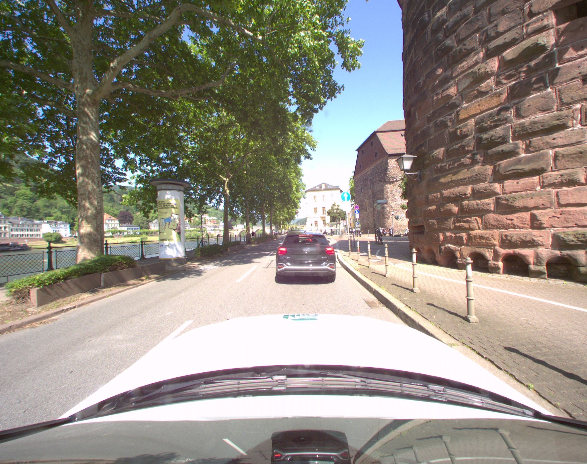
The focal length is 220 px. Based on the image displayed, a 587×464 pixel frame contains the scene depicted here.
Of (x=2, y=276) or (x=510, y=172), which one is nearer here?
(x=510, y=172)

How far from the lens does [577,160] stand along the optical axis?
460cm

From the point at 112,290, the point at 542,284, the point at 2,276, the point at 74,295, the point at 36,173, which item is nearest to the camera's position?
the point at 542,284

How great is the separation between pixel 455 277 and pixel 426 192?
10.4 feet

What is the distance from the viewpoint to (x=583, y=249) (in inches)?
181

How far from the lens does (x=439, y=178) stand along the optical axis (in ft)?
22.3

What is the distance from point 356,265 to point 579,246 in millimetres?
5223

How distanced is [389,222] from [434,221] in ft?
117

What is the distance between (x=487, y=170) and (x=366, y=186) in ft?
150

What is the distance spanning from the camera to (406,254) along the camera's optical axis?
399 inches

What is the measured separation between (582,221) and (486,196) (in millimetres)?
1680

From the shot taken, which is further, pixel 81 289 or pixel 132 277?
pixel 132 277

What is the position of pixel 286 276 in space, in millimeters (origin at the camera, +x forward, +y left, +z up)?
(6108, 302, -1267)

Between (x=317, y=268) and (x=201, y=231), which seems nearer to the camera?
(x=317, y=268)

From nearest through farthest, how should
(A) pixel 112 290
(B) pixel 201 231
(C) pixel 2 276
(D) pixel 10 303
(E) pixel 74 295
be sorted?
(D) pixel 10 303, (E) pixel 74 295, (A) pixel 112 290, (C) pixel 2 276, (B) pixel 201 231

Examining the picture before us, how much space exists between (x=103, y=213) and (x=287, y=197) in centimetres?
2995

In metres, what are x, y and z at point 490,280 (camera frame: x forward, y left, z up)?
(4.94, -4.33, -1.11)

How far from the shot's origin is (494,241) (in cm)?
559

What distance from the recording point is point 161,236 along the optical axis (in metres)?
11.0

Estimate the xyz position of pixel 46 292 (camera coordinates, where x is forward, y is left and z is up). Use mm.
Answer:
(5059, 5773, -1402)

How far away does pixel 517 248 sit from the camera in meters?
5.28

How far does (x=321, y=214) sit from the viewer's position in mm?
68939

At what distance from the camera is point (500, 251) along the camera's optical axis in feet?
18.0
